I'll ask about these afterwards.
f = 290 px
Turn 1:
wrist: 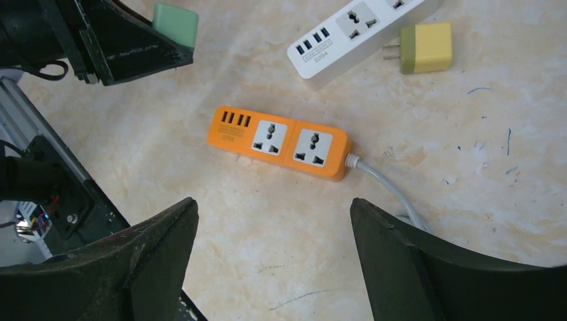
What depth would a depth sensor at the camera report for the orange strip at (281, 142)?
around 29.9 cm
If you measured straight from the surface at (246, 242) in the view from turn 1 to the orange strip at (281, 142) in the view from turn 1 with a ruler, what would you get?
around 12.1 cm
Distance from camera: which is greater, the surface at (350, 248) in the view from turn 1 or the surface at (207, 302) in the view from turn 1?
the surface at (207, 302) in the view from turn 1
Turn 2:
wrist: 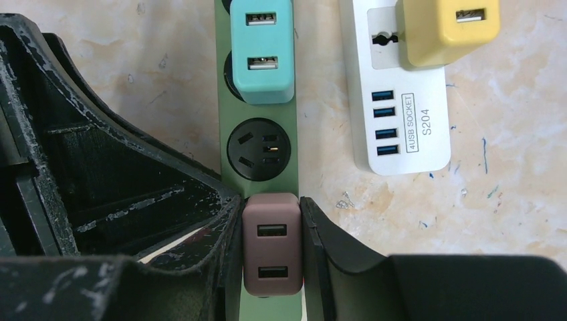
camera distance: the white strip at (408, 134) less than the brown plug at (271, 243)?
no
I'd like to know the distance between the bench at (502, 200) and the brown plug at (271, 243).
around 17.3 cm
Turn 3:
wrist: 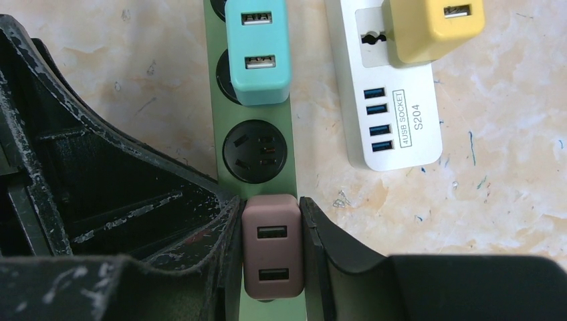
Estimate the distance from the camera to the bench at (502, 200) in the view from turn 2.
around 19.7 cm
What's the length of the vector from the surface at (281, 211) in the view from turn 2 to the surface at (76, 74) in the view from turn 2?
around 11.6 cm
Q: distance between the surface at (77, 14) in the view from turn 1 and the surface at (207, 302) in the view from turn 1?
around 30.5 cm
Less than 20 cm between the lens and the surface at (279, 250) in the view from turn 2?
yes
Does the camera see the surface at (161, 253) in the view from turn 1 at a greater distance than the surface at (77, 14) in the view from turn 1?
no
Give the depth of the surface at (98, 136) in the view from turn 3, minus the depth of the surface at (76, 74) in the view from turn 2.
-2.8 cm
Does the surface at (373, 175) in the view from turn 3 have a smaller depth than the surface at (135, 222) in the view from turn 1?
yes
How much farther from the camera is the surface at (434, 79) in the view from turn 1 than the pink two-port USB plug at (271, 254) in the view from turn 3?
16.5 cm
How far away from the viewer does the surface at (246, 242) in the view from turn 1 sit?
around 32.6 cm
